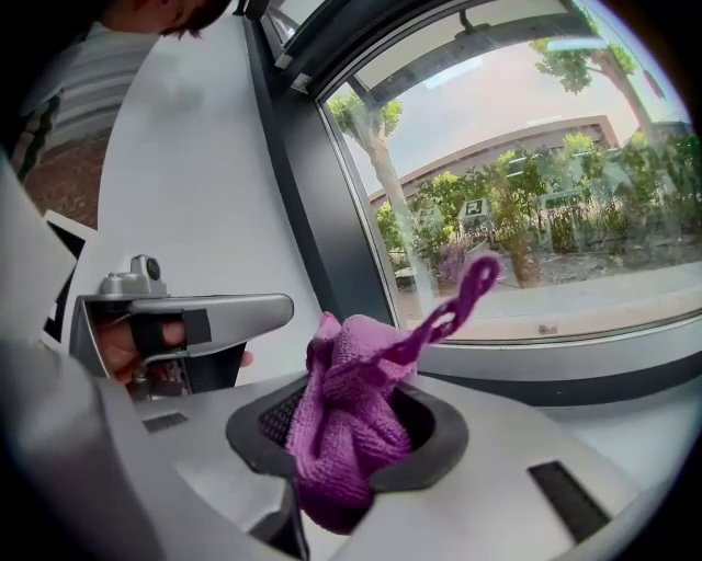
Distance from the surface at <299, 362> to the surface at <386, 250>? I need it in inches.
Answer:
10.0 in
What depth does the camera see the surface at <386, 250> at? I need it in inches.
Answer:
12.7 in
I'd like the distance from the camera to the surface at <366, 265>. I need it in inches.
Answer:
11.3 in
the depth at the surface at <227, 305>? I need it in inches.
Answer:
3.1 in
Estimate depth: the surface at <473, 380>. I need it in inches.
Answer:
6.9 in
Depth of the surface at <291, 195> from the viewer? I need it in inches.
Answer:
8.4 in
